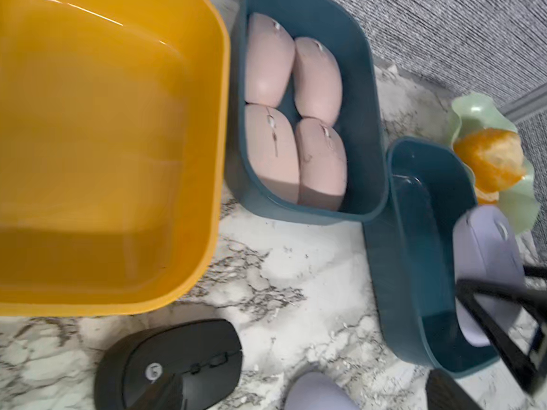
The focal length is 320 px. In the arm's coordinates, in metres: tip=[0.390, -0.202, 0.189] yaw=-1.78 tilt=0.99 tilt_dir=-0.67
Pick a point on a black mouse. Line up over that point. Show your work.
Black mouse: pixel (196, 349)
Going straight down, the gripper lands at: (175, 358)
Gap right in the picture ≈ 0.013 m
Gap up in the picture ≈ 0.005 m
Picture right, in the arm's axes = (cos(yaw), sin(yaw)) = (cos(-1.78), sin(-1.78)) = (-0.208, -0.978)
Picture up, in the arm's axes = (-sin(yaw), cos(yaw)) = (0.978, -0.208)
Move = gap right × picture right + gap up × picture up = 0.013 × (-0.208, -0.978) + 0.005 × (0.978, -0.208) = (0.002, -0.014) m
New position = tip + move = (0.390, -0.202) + (0.002, -0.014) = (0.392, -0.216) m
Distance to move = √(0.002² + (-0.014)²) = 0.014 m
Lined up to begin with (within 0.02 m)? 0.014 < 0.02, so yes
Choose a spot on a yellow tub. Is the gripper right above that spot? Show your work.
Yellow tub: pixel (29, 176)
Going straight down, the gripper lands at: (175, 358)
Gap right in the picture ≈ -0.102 m
Gap up in the picture ≈ 0.106 m
Picture right, in the arm's axes = (cos(yaw), sin(yaw)) = (cos(-1.78), sin(-1.78)) = (-0.208, -0.978)
Picture up, in the arm's axes = (-sin(yaw), cos(yaw)) = (0.978, -0.208)
Move = gap right × picture right + gap up × picture up = -0.102 × (-0.208, -0.978) + 0.106 × (0.978, -0.208) = (0.125, 0.078) m
New position = tip + move = (0.390, -0.202) + (0.125, 0.078) = (0.515, -0.124) m
Distance to move = √(0.125² + 0.078²) = 0.147 m
Lined up (within 0.02 m)? 0.147 ≥ 0.02, so no
